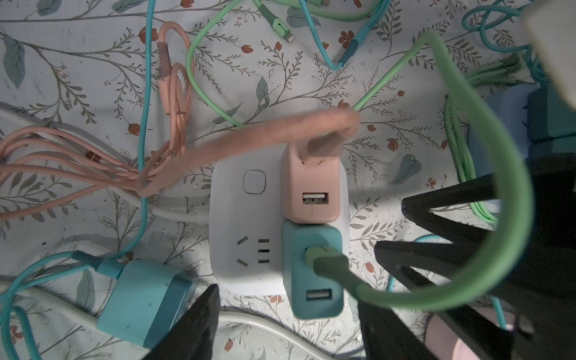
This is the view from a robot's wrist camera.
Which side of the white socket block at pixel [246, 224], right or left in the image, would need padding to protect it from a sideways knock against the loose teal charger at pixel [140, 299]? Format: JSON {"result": "left"}
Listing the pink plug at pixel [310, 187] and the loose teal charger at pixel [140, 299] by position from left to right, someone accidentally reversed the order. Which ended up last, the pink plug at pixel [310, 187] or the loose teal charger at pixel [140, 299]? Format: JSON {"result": "the loose teal charger"}
